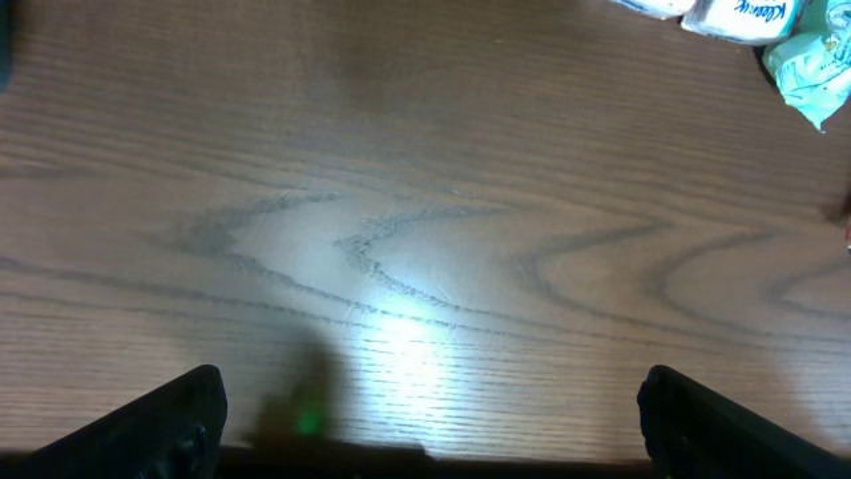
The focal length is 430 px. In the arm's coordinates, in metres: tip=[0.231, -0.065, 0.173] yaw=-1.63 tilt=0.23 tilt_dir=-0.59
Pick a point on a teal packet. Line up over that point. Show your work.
Teal packet: pixel (807, 60)
Where the gripper would land: (392, 221)
Gap right in the picture ≈ 0.238 m
Gap up in the picture ≈ 0.095 m
Picture right, in the arm's axes = (cos(yaw), sin(yaw)) = (cos(-1.63), sin(-1.63)) = (-0.059, -0.998)
Picture up, in the arm's axes = (-sin(yaw), cos(yaw)) = (0.998, -0.059)
Move = gap right × picture right + gap up × picture up = 0.238 × (-0.059, -0.998) + 0.095 × (0.998, -0.059) = (0.081, -0.243) m
New position = tip + move = (0.231, -0.065) + (0.081, -0.243) = (0.312, -0.308) m
Distance to move = √(0.081² + (-0.243)²) = 0.256 m
Lined up to begin with (within 0.02 m)? 0.256 ≥ 0.02, so no
